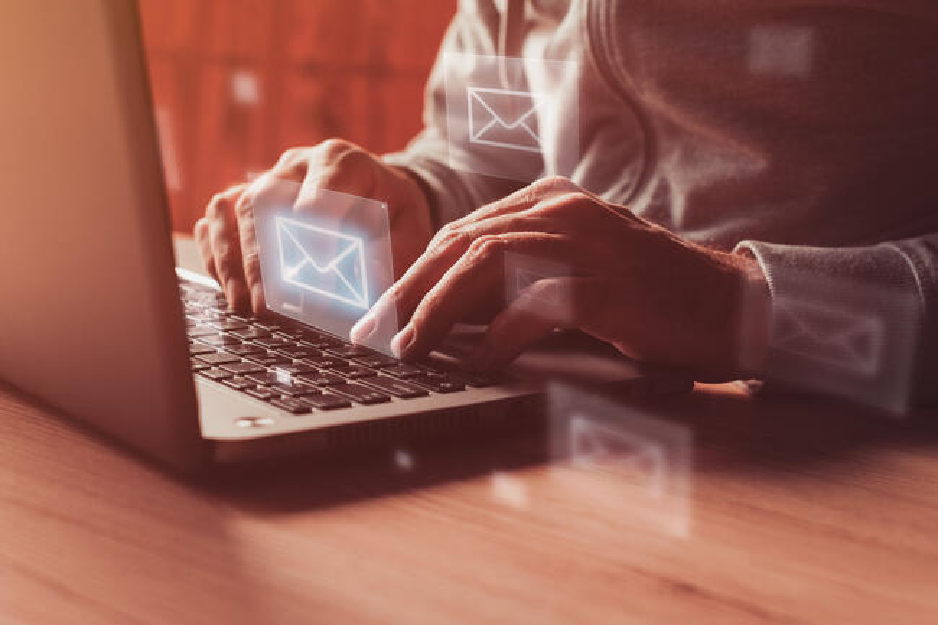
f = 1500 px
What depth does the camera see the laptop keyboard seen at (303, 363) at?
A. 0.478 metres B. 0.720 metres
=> B. 0.720 metres
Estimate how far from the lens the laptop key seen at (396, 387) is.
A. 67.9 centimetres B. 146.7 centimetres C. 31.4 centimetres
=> A. 67.9 centimetres
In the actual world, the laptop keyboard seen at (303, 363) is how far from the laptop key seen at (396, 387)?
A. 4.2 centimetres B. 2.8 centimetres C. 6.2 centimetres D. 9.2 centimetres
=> C. 6.2 centimetres
